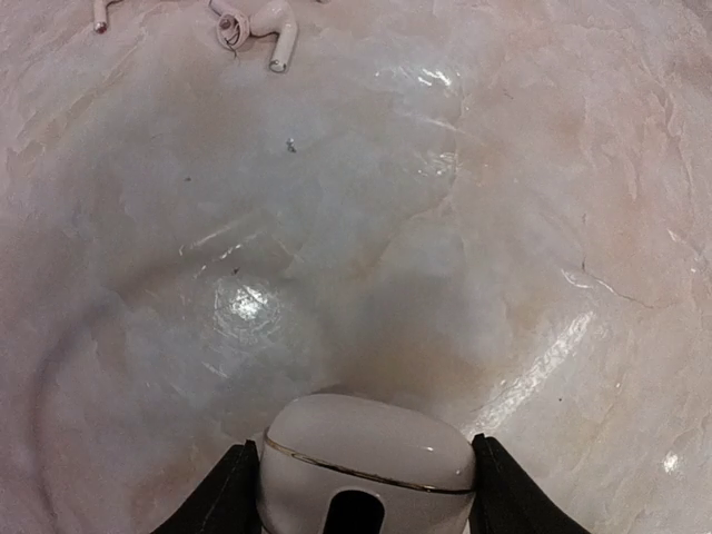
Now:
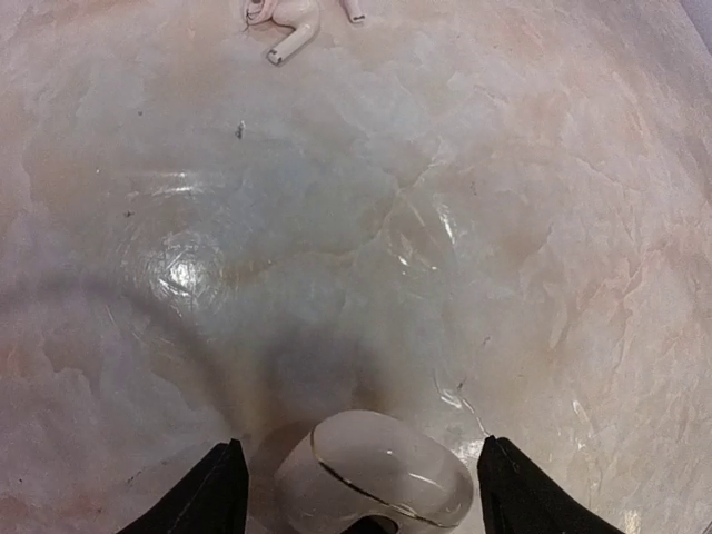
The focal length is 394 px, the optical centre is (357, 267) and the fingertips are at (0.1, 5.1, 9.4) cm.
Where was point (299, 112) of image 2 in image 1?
[331, 103]
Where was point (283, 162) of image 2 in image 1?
[345, 153]
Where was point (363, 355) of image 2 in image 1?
[501, 279]
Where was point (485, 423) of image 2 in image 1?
[615, 286]
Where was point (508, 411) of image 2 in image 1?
[627, 266]
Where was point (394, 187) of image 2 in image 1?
[448, 126]
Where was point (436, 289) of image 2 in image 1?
[526, 195]
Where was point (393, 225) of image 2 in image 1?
[464, 158]
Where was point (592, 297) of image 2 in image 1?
[643, 140]
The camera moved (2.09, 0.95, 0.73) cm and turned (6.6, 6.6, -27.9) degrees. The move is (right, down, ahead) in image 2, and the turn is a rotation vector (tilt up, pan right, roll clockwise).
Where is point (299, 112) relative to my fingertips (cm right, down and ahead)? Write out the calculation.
Same point in image 1: (331, 103)
Lens distortion: too large to triangulate
Estimated depth ≈ 13.0 cm
Right of the camera ≈ -2.0 cm
Down from the camera ≈ -5.4 cm
Offset = (right, down, depth) − fingertips = (-2.0, -5.4, 13.0) − (0.1, 5.1, 9.4) = (-2.1, -10.5, 3.6) cm
Would the fingertips close on that exact spot? no
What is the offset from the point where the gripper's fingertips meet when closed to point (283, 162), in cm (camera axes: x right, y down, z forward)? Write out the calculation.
Same point in image 1: (345, 153)
Lens distortion: small
Without the rotation = (345, 153) rotated by (-6.6, -6.6, 27.9) degrees = (345, 196)
Shift in x = 345 − 283 = 62 px
Pixels from centre = 345 − 357 = -12 px
Depth = (focal length × move right − pixels from centre × move ahead) ÷ shift = (394 × 2.09 − (-12) × 0.73) ÷ 62 = (823.46 − (-8.76)) ÷ 62 = 832.22 ÷ 62 = 13.4 cm
Right of the camera ≈ -2.6 cm
Down from the camera ≈ -3.7 cm
Offset = (right, down, depth) − fingertips = (-2.6, -3.7, 13.4) − (0.1, 5.1, 9.4) = (-2.7, -8.8, 4.0) cm
Would the fingertips close on that exact spot? no
